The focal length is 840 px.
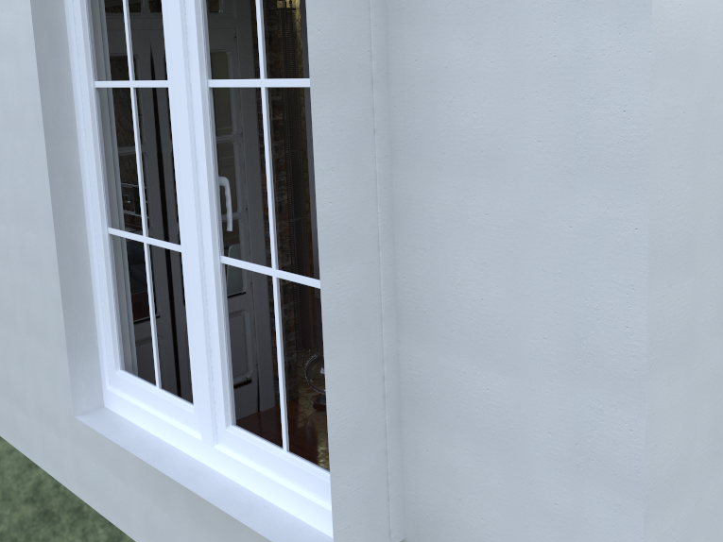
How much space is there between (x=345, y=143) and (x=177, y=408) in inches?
54.1

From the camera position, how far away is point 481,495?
216 cm

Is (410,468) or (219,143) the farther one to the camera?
(219,143)

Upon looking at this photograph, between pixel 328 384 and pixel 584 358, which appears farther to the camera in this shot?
pixel 328 384

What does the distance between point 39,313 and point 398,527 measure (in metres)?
2.39

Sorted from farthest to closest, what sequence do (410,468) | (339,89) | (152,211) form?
(152,211) > (410,468) > (339,89)

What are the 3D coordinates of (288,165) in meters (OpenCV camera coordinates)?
(-0.41, -0.60, 4.72)

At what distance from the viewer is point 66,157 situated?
10.1 feet

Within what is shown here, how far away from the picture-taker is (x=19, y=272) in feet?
13.5

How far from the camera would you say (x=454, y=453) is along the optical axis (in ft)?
7.21

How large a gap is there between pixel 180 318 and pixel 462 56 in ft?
9.51

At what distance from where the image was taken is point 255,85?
2.32 metres

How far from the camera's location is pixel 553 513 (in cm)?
201

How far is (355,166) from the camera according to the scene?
2.05m

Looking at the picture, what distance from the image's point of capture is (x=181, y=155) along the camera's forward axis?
260cm

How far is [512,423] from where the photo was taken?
2036mm

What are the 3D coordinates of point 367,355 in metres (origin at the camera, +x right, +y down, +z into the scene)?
(0.01, 0.22, 2.18)

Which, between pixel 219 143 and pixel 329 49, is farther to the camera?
pixel 219 143

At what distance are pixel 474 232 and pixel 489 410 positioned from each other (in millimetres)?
439

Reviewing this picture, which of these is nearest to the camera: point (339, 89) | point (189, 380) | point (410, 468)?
point (339, 89)

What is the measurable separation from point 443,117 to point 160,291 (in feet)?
8.81

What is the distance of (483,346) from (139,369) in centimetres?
271

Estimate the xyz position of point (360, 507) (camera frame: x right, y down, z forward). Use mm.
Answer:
(-3, 617, 2257)
